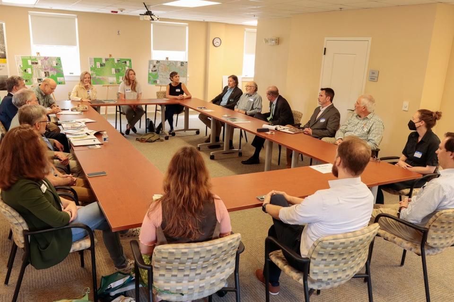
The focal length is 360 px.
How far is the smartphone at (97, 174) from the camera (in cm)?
284.2
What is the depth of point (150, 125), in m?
7.266
